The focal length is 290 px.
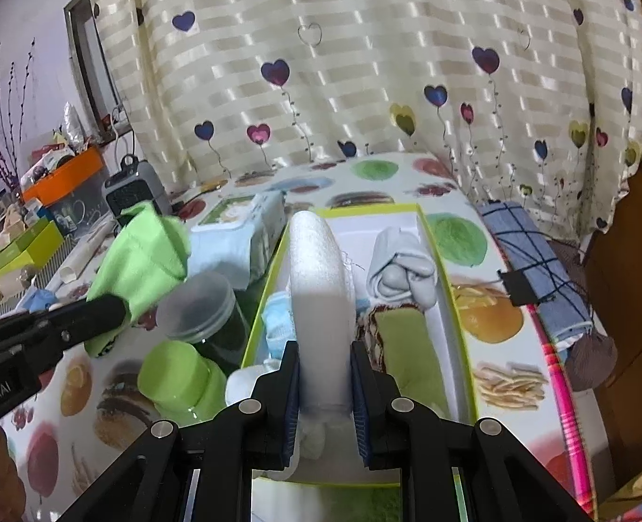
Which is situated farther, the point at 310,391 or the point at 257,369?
the point at 257,369

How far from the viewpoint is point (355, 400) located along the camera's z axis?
95 millimetres

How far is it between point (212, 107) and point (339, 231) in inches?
17.19

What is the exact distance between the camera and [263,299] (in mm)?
240

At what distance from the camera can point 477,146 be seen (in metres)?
0.553

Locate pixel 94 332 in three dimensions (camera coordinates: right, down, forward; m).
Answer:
(-0.113, 0.033, 0.108)

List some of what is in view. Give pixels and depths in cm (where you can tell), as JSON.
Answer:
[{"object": "blue mask", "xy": [277, 325], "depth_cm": 21.8}, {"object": "white foam roll", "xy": [321, 292], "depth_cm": 11.7}, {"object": "green cup", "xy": [178, 381], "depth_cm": 15.5}, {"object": "checked blue cloth", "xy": [540, 263], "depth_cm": 46.9}, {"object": "grey rolled cloth", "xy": [401, 268], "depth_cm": 22.1}, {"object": "clear jar", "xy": [211, 310]}]

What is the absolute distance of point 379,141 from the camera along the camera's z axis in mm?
591

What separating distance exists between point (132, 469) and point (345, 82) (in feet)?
2.055

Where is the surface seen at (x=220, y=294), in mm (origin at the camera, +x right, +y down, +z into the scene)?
(-78, 25, 214)

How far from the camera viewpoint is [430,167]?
0.474 meters

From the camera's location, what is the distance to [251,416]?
0.231 ft

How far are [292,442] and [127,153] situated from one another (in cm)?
87.1

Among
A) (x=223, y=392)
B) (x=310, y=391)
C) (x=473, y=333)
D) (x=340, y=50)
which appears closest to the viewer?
(x=310, y=391)

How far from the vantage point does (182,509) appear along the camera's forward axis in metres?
0.047

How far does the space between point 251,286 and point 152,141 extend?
1.778 feet

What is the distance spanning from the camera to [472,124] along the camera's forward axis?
0.525 metres

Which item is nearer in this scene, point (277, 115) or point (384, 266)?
point (384, 266)
